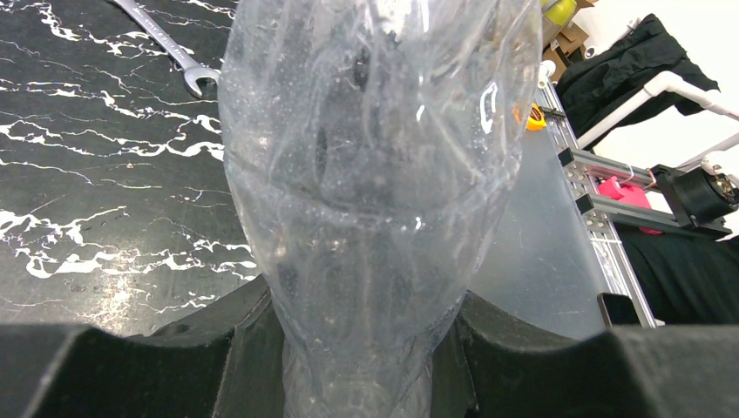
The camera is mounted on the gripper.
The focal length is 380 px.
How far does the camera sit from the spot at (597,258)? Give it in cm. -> 64.2 centimetres.
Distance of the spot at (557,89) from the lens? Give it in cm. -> 117.5 centimetres.
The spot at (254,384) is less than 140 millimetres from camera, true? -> Yes.
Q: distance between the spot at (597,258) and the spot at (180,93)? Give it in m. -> 0.690 metres.
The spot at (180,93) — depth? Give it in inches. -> 18.1 inches.
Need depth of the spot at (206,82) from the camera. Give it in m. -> 0.479 metres.
